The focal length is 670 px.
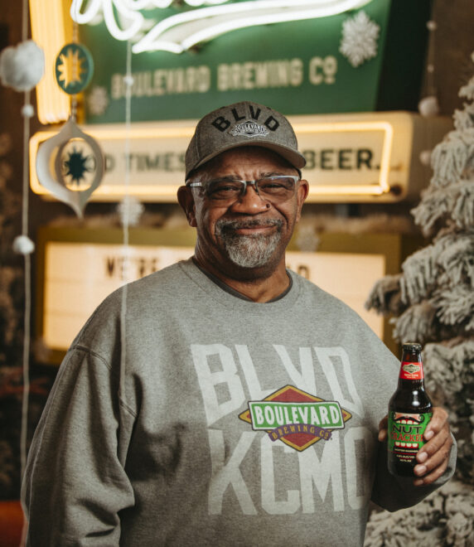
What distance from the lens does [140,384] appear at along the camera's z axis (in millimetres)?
1586

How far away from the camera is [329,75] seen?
335 centimetres

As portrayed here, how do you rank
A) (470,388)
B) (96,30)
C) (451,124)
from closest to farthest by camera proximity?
(470,388), (451,124), (96,30)

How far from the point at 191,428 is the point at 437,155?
1.51 meters

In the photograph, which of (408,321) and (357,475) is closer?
(357,475)

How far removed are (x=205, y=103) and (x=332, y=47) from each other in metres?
0.78

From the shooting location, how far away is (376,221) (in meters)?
3.26

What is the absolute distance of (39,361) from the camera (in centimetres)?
430

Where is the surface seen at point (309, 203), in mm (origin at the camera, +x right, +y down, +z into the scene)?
(378, -365, 3480)

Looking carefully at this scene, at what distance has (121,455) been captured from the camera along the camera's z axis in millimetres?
1588

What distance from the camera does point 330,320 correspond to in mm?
1866

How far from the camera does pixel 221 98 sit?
3.66 meters

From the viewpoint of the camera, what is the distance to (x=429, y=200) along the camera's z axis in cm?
261

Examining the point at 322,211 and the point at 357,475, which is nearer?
the point at 357,475

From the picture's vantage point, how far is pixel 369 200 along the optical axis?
319 cm

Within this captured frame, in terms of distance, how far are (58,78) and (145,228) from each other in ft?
6.46

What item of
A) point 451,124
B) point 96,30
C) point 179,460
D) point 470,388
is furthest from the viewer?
point 96,30

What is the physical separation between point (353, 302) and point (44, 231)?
6.94 ft

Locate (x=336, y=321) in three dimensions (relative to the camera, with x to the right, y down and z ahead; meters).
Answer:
(0.28, 0.13, 1.88)

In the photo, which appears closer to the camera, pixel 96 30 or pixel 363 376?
pixel 363 376

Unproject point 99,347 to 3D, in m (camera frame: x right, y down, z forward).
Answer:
(-0.33, 0.18, 1.61)

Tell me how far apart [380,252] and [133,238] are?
4.82 ft

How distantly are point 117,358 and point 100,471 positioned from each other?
27 cm
